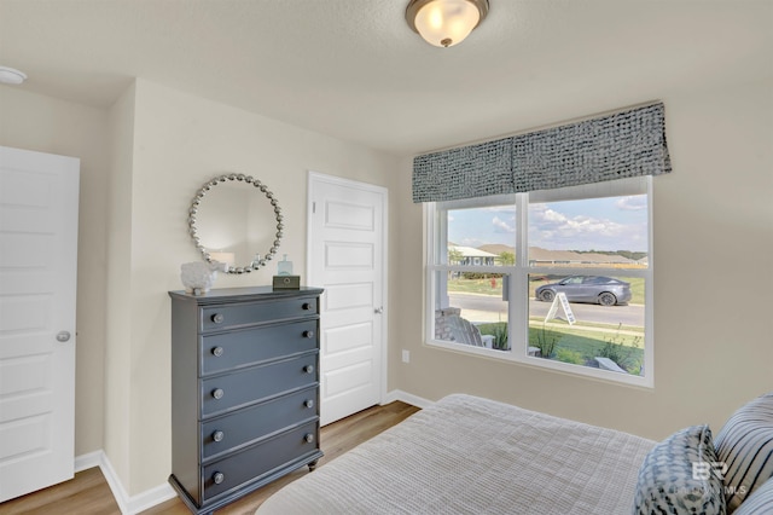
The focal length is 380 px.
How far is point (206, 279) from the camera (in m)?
2.115
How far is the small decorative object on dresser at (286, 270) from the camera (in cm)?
249.0
